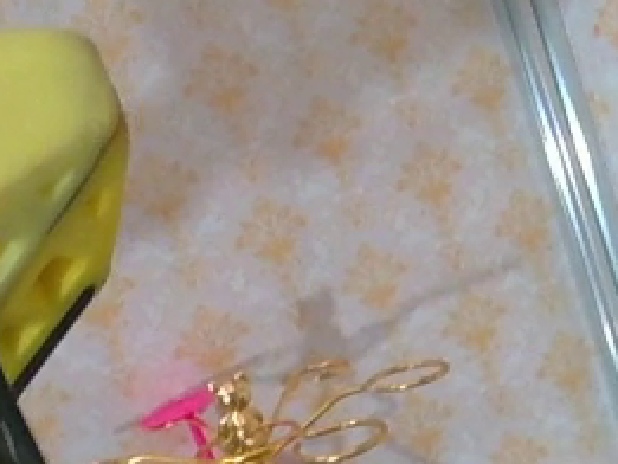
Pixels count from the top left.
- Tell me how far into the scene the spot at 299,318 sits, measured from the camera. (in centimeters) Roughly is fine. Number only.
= 72
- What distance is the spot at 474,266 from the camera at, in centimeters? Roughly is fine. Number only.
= 78
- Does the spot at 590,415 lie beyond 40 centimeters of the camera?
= yep
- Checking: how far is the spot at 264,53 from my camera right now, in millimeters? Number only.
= 722
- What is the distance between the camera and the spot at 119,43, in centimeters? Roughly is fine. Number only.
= 68
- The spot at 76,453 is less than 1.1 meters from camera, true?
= yep
